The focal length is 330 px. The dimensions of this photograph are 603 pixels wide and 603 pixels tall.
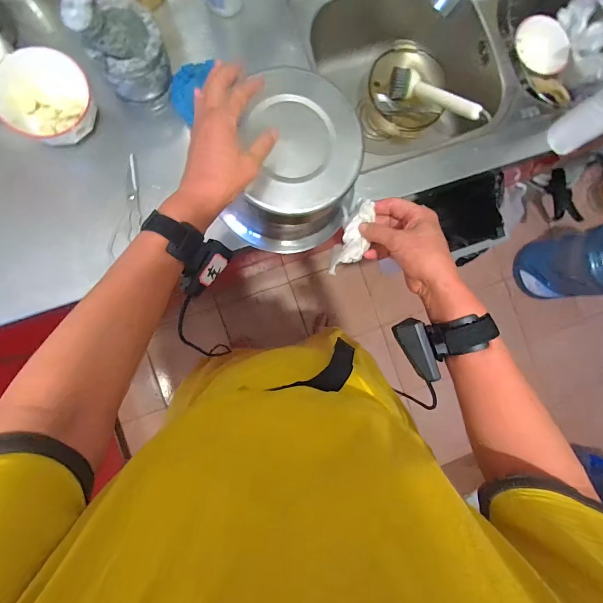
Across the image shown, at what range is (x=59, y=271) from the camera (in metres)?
0.603

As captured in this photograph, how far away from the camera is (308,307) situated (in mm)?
1314

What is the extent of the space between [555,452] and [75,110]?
0.736m

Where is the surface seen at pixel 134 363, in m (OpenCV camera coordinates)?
(-0.153, 0.057, 0.305)

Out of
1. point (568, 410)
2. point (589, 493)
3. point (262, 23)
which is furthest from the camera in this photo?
point (568, 410)

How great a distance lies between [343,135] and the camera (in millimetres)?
447

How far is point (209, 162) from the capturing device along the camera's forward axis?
335 mm

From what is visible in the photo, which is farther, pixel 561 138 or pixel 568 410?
pixel 568 410

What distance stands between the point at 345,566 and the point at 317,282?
1.150 m

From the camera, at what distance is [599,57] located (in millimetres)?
625

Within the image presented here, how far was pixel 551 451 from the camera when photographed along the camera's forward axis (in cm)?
30.8

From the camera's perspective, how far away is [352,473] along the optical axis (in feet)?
0.778

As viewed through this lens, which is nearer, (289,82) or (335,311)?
(289,82)

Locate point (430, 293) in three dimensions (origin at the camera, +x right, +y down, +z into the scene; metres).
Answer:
(0.140, -0.009, 0.365)

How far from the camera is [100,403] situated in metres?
0.278

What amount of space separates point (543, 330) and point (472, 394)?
1392 millimetres

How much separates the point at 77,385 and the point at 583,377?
1.843 m

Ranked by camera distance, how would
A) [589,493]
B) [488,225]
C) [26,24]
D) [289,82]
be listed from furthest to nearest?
[488,225] → [26,24] → [289,82] → [589,493]

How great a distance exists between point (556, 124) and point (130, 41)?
72.0 centimetres

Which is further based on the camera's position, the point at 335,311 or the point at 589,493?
the point at 335,311

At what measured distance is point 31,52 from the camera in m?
0.463

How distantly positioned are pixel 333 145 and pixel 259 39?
0.359m

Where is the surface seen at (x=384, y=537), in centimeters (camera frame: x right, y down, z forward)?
(4.8, 13.7, 19.4)
